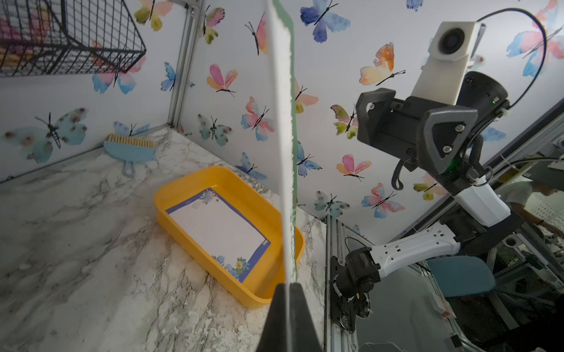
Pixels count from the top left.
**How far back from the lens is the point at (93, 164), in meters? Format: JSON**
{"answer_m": 0.483}

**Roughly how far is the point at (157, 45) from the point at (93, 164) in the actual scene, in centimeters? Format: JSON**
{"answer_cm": 34.2}

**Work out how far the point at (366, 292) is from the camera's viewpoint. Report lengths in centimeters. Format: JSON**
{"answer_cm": 51.3}

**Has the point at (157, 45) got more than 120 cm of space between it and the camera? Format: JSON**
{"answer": false}

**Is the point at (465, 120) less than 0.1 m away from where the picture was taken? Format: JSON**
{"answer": false}

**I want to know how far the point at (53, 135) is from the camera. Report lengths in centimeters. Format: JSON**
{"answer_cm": 42.8}

